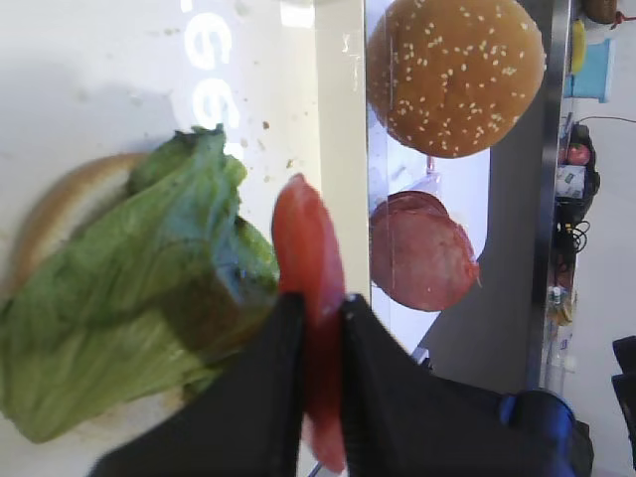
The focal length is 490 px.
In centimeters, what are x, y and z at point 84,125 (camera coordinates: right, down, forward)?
(-6.8, -2.6, 14.3)

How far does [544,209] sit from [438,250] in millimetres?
1155

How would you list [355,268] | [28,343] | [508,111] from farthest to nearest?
1. [355,268]
2. [508,111]
3. [28,343]

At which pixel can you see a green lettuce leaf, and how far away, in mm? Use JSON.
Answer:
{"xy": [119, 299], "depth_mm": 129}

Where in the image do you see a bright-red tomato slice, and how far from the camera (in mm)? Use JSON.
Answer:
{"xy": [305, 249], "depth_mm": 108}

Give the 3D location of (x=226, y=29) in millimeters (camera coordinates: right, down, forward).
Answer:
(-36, -73, 191)

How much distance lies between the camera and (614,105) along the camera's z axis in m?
1.369

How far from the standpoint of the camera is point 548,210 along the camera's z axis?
129.0cm

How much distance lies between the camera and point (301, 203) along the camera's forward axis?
0.111 m

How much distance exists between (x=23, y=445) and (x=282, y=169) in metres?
0.145

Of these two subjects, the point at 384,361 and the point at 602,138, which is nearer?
the point at 384,361

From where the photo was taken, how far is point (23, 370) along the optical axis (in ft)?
0.394

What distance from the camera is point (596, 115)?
54.79 inches

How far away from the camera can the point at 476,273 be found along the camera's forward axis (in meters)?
0.270

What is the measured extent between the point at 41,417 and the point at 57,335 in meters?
0.023

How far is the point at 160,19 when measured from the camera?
164mm

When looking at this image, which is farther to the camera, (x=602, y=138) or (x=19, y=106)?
(x=602, y=138)

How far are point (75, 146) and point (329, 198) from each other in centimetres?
14.8

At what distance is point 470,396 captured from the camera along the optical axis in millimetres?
499
